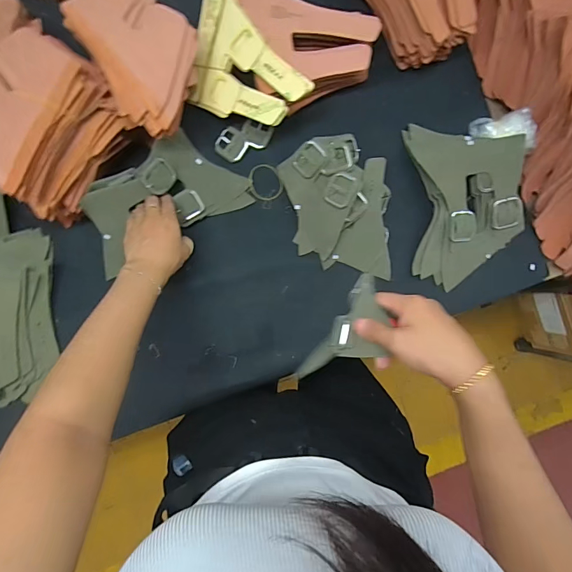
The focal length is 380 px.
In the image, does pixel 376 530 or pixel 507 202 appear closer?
pixel 376 530

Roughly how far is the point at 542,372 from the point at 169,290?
139.5 centimetres

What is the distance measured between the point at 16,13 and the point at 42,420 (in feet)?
1.697

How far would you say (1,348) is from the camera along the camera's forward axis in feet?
1.696

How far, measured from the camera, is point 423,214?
595mm

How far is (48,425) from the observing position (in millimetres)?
286

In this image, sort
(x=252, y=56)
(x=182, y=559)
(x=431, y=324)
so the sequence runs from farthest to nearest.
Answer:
1. (x=252, y=56)
2. (x=431, y=324)
3. (x=182, y=559)

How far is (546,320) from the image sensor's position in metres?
1.163

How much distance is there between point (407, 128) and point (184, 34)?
35.0 centimetres

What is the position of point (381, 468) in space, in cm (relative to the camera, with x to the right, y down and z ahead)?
(10.5, 20.1, 41.9)

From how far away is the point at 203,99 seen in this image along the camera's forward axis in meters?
0.556

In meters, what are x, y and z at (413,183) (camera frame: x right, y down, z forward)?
(0.203, -0.163, 0.605)

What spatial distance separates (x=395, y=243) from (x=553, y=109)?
11.77 inches

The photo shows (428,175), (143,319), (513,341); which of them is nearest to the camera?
(143,319)

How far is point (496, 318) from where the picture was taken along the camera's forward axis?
4.449ft

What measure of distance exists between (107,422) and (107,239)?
1.027 feet

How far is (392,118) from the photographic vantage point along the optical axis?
0.603m

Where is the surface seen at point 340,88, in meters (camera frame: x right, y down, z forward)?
(0.083, -0.302, 0.583)

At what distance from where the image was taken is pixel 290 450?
1.322ft

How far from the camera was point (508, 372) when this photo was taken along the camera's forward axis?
1.372 m

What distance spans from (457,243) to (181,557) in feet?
1.778

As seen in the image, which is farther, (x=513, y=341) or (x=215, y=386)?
(x=513, y=341)

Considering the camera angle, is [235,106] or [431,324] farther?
[235,106]
